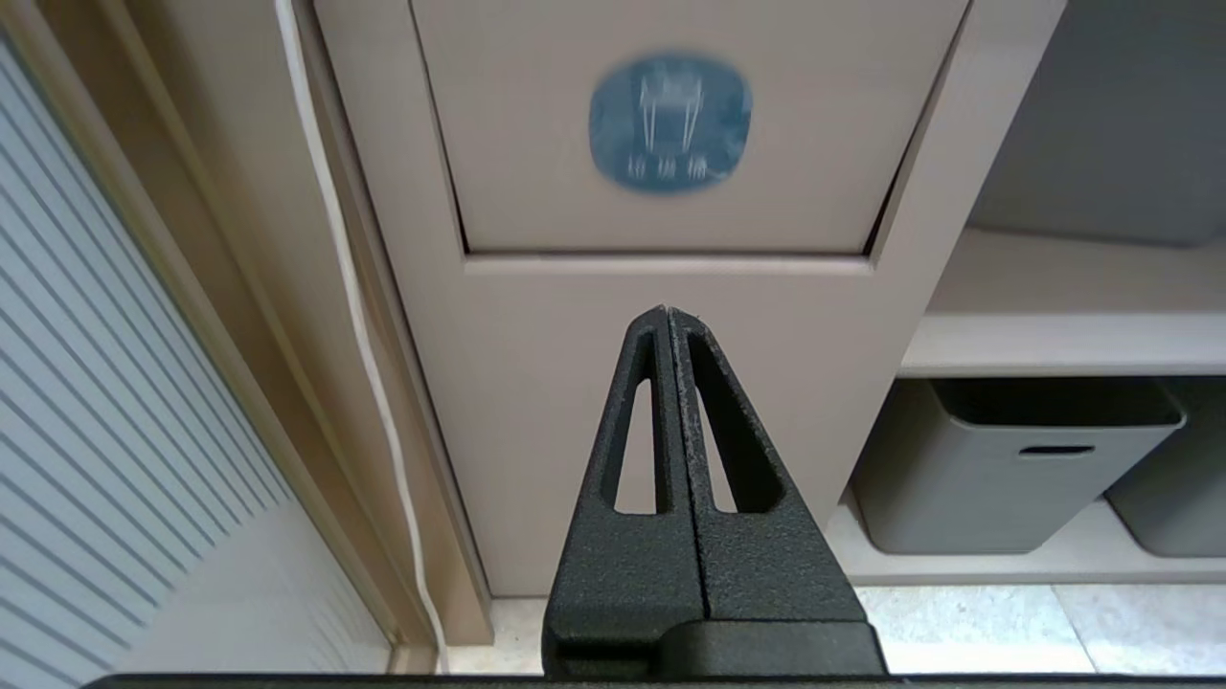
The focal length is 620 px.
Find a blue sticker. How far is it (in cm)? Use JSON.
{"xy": [674, 101], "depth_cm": 37.1}
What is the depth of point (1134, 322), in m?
0.579
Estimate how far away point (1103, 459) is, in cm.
66.3
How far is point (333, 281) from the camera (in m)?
0.396
